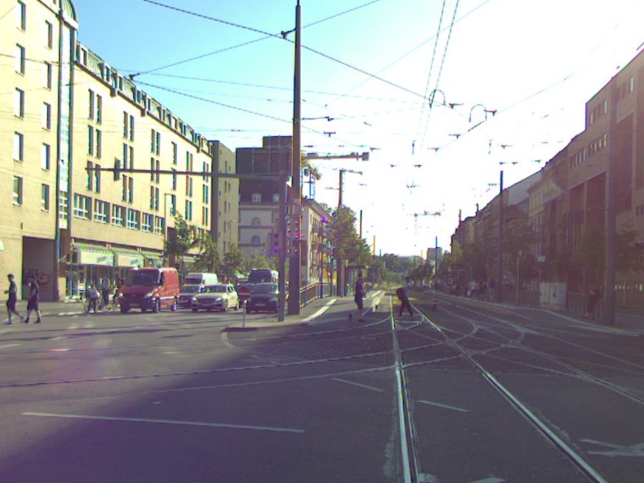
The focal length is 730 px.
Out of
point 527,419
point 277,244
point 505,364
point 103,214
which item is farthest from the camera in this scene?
point 103,214

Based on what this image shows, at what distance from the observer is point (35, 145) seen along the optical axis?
48.3 metres

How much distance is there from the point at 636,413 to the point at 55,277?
47.9 m

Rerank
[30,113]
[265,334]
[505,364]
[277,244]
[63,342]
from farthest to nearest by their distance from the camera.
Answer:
[30,113], [277,244], [265,334], [63,342], [505,364]

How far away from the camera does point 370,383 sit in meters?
10.7

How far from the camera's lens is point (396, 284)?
31.5 meters

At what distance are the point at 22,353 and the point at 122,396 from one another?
5.27 meters

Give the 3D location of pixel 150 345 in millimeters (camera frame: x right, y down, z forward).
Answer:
(-3657, 2118, 15067)

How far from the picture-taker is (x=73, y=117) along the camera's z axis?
54.5 metres

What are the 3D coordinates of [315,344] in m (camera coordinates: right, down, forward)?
(-0.18, 2.18, 16.00)

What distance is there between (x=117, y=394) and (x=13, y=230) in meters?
40.4

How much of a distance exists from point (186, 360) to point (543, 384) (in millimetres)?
5716

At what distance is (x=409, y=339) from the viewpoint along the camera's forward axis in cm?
1851

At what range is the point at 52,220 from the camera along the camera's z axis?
50.8m

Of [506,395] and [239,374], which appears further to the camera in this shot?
[239,374]

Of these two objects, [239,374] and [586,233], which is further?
[586,233]

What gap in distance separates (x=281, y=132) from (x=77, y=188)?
1257 inches

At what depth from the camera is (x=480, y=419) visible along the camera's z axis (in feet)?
26.8

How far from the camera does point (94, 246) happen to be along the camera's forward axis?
189 ft

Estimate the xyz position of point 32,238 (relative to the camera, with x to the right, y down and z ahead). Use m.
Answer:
(-21.22, -0.24, 51.03)

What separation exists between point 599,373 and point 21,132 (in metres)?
42.6

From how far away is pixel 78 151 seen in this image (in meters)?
55.2

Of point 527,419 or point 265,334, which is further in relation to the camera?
point 265,334
